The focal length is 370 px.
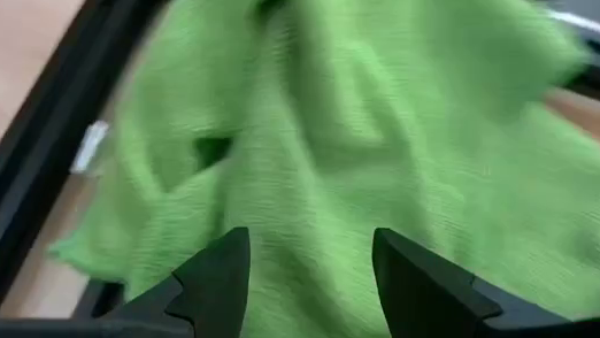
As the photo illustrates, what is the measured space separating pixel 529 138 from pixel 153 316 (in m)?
0.184

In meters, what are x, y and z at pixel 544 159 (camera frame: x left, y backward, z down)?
(-0.114, -0.179, -0.004)

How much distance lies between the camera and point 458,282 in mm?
73

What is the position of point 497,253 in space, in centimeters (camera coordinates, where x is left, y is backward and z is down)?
(-8.5, -16.3, 3.7)

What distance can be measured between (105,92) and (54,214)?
0.062 metres

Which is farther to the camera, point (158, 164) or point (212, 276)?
point (158, 164)

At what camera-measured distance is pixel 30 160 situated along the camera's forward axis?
0.157 m

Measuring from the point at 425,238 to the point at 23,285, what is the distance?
168 millimetres

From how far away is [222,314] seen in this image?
0.236ft

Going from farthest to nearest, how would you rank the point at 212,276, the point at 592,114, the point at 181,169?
the point at 592,114 > the point at 181,169 > the point at 212,276

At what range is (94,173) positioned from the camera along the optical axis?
166 mm

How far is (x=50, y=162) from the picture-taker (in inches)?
6.22

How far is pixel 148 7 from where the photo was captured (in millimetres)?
192

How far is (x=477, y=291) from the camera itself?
0.228 ft

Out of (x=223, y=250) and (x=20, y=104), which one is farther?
(x=20, y=104)

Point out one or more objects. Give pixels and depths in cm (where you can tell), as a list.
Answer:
- loose lime green microfiber towel (372,133)
- black frame rail (15,202): 15.0 cm

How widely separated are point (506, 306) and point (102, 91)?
182 mm

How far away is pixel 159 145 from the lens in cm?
14.9
